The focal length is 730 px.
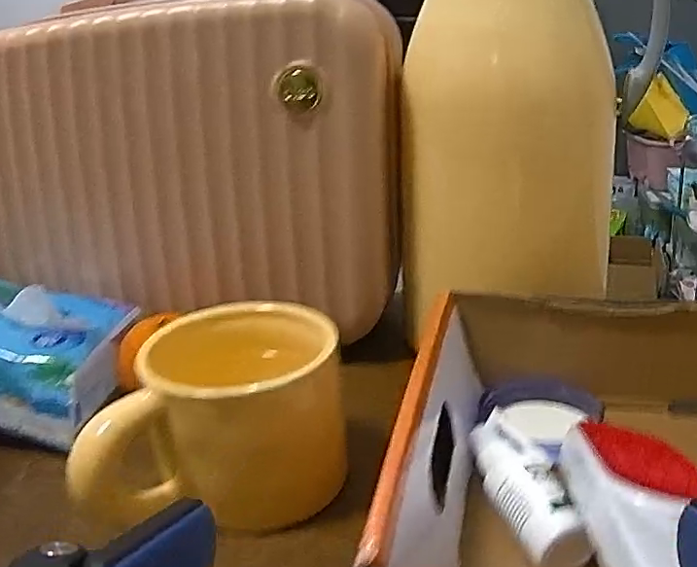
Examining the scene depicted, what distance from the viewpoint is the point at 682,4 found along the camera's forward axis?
2560 mm

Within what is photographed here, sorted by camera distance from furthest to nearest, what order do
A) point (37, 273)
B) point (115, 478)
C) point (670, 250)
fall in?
point (670, 250) > point (37, 273) > point (115, 478)

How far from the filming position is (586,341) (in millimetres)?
390

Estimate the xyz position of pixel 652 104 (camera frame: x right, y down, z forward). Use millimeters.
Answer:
(1069, -656, 2385)

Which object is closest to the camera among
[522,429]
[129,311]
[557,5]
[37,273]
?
[522,429]

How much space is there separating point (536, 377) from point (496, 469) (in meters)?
0.10

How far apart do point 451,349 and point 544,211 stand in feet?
0.37

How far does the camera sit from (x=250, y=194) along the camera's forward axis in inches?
17.36

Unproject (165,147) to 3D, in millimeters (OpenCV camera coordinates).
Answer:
(-115, -85, 439)

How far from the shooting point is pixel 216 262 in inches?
18.15

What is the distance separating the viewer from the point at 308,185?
0.43 metres

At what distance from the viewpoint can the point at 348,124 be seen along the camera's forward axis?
417 mm

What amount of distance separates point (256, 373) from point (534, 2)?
0.26 metres

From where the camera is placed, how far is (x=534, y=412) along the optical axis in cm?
37.7

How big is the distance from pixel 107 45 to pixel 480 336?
290mm

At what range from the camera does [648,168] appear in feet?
8.21

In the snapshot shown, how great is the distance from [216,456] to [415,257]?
0.20 m

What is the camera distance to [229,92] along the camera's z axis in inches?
16.57

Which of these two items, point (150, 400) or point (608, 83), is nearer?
point (150, 400)

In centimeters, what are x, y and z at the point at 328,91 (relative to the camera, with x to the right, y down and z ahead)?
(-1.3, -11.0, 41.1)

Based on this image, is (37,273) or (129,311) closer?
(129,311)

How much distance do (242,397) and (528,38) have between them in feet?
0.84

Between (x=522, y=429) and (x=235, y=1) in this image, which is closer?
(x=522, y=429)
